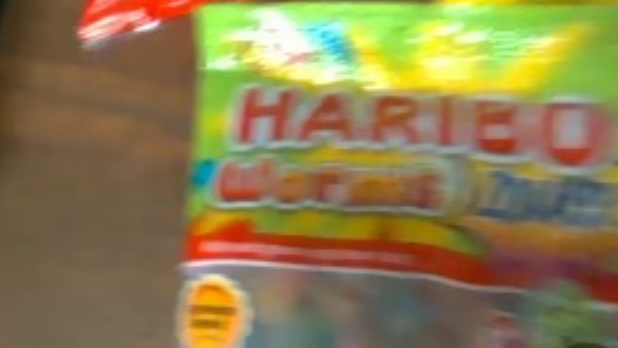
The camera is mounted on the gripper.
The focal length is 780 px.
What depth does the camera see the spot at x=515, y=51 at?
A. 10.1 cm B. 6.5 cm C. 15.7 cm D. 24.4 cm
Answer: D
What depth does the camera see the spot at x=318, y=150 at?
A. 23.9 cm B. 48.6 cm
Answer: A
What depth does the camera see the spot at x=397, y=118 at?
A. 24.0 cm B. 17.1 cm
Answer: A
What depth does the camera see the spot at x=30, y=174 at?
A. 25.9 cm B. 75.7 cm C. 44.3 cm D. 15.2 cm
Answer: A
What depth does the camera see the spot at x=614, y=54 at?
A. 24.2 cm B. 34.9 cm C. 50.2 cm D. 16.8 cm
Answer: A
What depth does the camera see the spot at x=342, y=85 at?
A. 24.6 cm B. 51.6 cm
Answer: A
